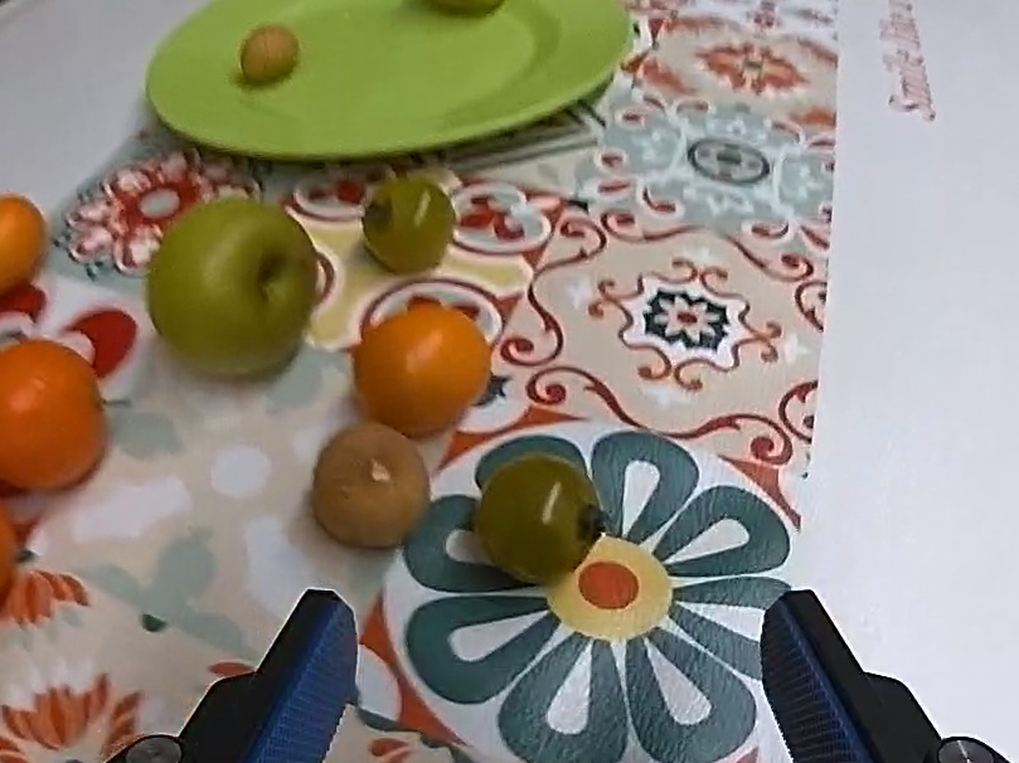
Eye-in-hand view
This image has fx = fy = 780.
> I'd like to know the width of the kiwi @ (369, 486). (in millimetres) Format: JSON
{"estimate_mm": 26}
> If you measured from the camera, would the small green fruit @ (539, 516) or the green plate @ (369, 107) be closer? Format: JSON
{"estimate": "small green fruit"}
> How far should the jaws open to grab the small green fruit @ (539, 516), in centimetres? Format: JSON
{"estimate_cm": 2.9}
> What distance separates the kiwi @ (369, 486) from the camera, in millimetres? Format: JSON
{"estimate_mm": 165}
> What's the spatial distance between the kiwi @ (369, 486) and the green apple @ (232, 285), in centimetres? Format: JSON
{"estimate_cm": 6.5}
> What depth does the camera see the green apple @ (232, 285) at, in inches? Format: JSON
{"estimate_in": 7.2}
